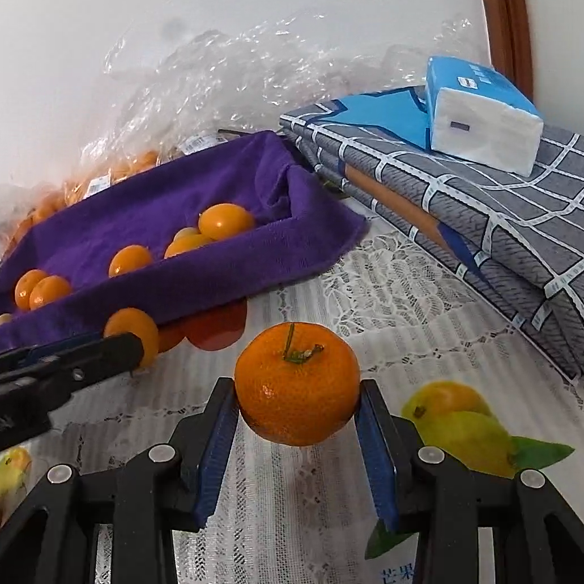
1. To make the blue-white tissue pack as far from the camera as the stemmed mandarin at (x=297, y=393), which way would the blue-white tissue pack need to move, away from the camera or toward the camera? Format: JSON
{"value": "toward the camera"}
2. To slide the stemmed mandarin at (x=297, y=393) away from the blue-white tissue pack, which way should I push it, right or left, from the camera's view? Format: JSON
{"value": "left"}
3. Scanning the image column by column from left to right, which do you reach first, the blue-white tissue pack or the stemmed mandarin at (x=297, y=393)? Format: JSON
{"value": "the stemmed mandarin"}
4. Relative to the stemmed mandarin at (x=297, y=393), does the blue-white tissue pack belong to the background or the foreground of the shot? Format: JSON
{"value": "the background"}
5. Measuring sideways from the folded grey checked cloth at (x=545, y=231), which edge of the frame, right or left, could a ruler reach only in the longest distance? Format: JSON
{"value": "left"}
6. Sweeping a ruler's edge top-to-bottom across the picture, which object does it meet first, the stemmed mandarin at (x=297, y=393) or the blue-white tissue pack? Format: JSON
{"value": "the blue-white tissue pack"}
